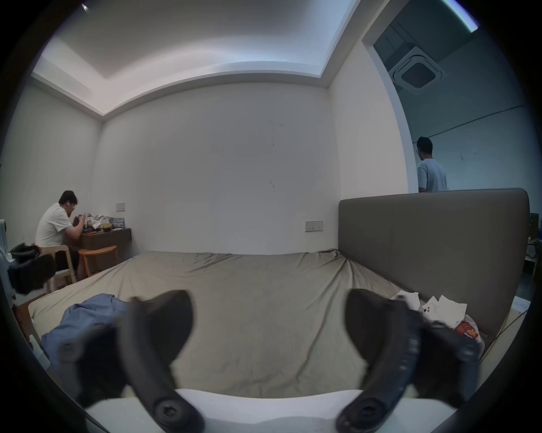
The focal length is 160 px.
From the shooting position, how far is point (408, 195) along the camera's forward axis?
0.61 meters

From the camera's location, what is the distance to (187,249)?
4.660 feet

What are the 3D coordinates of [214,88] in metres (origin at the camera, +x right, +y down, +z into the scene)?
(-0.633, -1.452, 1.345)

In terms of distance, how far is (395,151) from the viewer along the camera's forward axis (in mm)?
710

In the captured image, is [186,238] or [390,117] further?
[186,238]

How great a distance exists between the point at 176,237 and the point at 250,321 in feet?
4.07

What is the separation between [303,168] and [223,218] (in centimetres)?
87.4

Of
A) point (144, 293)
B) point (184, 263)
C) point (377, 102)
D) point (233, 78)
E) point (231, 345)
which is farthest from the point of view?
point (233, 78)

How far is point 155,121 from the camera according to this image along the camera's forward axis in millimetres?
1315

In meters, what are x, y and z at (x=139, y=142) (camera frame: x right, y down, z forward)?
(-1.526, -0.864, 1.314)

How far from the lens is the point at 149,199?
1.37m

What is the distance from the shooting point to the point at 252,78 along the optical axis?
4.324 ft

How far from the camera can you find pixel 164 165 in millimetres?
1361

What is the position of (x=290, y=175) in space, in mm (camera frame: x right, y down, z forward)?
(177, -383, 1446)

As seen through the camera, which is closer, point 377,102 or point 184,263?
point 377,102

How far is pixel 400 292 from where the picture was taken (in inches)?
22.90

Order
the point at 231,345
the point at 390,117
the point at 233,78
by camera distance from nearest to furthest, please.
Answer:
the point at 231,345 → the point at 390,117 → the point at 233,78

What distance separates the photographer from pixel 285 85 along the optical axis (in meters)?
1.39

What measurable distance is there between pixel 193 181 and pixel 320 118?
4.738 feet

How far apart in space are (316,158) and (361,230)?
0.81 m

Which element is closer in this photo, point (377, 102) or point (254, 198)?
point (377, 102)

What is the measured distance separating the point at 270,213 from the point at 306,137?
0.83 metres

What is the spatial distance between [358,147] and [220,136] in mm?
1255
